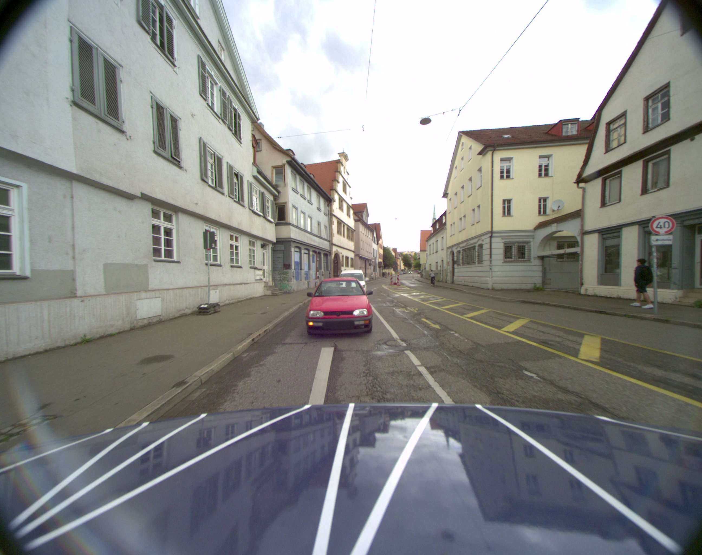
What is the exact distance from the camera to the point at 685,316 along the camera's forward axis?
787cm

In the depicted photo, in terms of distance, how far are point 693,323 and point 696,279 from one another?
184 inches

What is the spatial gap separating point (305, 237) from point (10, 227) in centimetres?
1639

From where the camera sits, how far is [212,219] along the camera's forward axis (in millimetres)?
9705

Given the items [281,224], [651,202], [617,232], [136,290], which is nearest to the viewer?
[136,290]

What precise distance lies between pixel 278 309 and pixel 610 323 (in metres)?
11.6

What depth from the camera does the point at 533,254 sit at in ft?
61.5

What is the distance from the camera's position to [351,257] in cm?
3530

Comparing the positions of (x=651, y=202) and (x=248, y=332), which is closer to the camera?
(x=248, y=332)

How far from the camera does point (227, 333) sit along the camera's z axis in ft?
21.7

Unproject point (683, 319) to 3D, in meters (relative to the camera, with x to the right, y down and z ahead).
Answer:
(10.27, 1.20, 7.65)

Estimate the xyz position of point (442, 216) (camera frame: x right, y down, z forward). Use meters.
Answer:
(13.68, -9.60, 37.36)

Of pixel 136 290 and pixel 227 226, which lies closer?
pixel 136 290

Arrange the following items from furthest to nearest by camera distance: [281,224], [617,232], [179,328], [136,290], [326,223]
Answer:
[326,223] → [281,224] → [617,232] → [179,328] → [136,290]

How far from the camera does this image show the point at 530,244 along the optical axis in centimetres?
1883

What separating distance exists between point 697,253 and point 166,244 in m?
19.6

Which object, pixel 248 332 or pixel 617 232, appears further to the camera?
pixel 617 232

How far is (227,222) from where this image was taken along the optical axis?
1082cm

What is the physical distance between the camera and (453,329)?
669cm

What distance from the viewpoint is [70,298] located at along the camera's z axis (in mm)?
5087

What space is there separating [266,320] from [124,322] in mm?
3574

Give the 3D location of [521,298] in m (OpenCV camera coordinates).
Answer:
(9.69, 1.02, 14.13)

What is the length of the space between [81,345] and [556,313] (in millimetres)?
13965
